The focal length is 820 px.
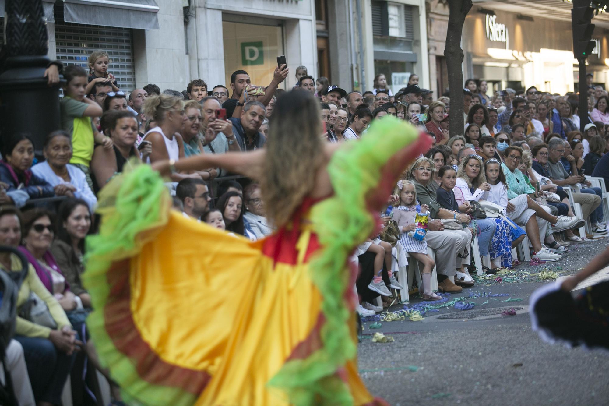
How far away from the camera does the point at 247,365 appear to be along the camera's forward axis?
4.16 m

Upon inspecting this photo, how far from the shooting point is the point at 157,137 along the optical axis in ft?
24.6

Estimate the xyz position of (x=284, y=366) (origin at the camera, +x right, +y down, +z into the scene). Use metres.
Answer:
(-0.10, 0.79, 4.00)

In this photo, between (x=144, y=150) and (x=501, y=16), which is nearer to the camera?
(x=144, y=150)

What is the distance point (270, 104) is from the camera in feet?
34.2

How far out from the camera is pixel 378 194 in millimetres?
4172

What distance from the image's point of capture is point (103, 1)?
45.0 feet

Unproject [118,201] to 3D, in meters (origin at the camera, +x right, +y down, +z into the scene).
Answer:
(-1.00, -0.01, 4.42)

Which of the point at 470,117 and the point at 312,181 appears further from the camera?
the point at 470,117

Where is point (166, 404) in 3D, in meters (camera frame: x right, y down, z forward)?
(-0.72, 1.05, 4.29)

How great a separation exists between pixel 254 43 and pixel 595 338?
1484 cm

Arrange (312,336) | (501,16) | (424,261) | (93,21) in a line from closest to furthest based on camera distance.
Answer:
(312,336), (424,261), (93,21), (501,16)

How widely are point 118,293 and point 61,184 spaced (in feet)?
6.52

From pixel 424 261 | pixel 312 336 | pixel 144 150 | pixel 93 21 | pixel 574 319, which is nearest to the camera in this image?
pixel 312 336

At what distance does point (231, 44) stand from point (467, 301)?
34.3 feet

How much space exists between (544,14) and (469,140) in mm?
25119

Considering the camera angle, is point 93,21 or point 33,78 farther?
point 93,21

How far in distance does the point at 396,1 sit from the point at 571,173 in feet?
35.8

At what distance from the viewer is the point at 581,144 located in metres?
16.1

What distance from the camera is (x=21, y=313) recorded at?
5.09 m

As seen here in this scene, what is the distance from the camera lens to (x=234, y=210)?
7.20m

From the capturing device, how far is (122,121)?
7133 millimetres

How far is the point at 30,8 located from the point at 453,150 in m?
7.65
